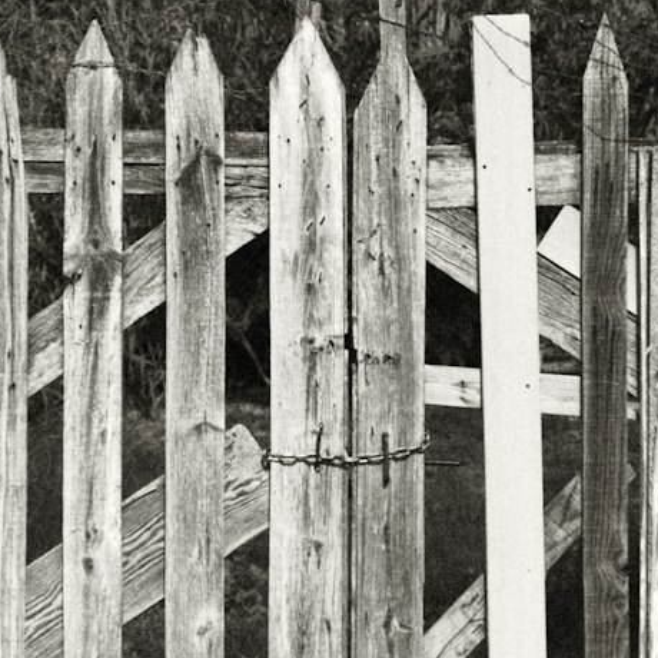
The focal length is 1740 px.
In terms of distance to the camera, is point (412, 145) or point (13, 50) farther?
point (13, 50)

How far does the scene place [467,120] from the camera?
27.1 ft

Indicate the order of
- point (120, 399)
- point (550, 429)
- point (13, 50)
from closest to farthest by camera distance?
point (120, 399) → point (550, 429) → point (13, 50)

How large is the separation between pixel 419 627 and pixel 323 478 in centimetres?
39

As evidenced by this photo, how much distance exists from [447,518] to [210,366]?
3293 mm

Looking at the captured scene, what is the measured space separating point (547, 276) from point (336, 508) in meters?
0.67

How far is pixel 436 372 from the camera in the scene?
3.83 m

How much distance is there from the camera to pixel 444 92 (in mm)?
8457

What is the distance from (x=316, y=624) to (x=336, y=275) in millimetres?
755

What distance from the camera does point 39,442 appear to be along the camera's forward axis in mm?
7635

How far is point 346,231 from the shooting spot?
3.74 metres

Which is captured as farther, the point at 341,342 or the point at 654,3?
the point at 654,3

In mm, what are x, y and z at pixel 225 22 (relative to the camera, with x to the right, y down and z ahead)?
(-555, -1641, 9229)

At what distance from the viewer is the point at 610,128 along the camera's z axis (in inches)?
145

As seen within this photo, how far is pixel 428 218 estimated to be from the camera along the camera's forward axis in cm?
378

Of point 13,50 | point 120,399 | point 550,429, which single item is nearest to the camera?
point 120,399

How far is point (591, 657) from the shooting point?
150 inches

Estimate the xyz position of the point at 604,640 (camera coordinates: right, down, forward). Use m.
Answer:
(0.60, 0.67, 3.79)

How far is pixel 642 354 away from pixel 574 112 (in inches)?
189

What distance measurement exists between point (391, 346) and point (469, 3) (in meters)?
5.27

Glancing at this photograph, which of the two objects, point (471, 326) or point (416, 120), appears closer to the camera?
point (416, 120)

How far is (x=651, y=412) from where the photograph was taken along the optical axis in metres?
3.75

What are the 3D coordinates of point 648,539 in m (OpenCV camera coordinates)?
(0.69, 0.46, 3.79)
